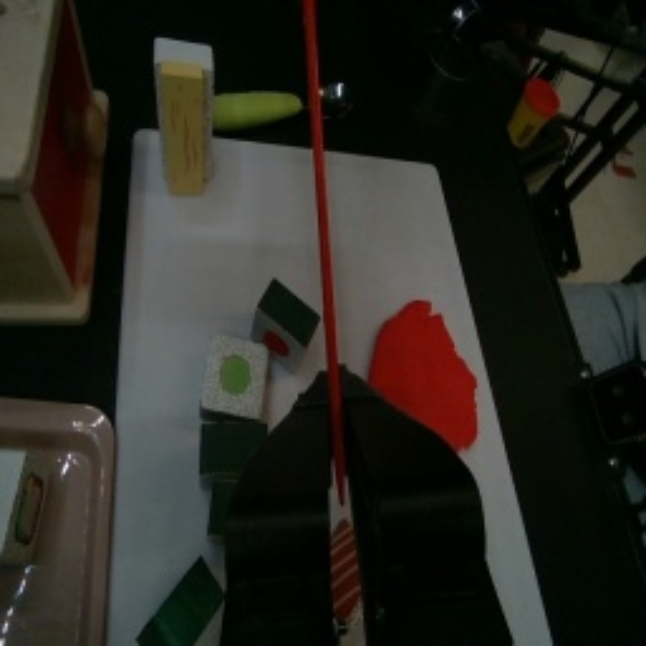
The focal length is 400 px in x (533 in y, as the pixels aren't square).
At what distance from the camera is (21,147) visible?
0.167 meters

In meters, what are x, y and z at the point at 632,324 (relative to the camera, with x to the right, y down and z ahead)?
(0.490, -0.003, 0.622)

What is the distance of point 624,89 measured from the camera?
1.336 metres

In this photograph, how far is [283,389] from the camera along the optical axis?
27.1cm

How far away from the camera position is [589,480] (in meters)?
0.319

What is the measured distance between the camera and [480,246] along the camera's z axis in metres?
0.372

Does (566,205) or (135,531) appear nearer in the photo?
(135,531)

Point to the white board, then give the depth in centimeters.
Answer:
(430, 228), 36.0 centimeters

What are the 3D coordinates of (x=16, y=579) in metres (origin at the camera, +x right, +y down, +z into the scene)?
(-0.158, 0.097, 0.202)

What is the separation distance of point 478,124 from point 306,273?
10.19 inches

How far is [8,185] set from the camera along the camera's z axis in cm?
16.4

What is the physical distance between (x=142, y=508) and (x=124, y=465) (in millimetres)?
22

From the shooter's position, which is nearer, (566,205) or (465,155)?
(465,155)

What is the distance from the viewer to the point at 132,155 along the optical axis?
302 millimetres

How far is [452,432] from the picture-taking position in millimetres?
290

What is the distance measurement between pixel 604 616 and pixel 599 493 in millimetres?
69

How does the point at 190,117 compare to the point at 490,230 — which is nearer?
the point at 190,117

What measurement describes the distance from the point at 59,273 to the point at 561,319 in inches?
15.92
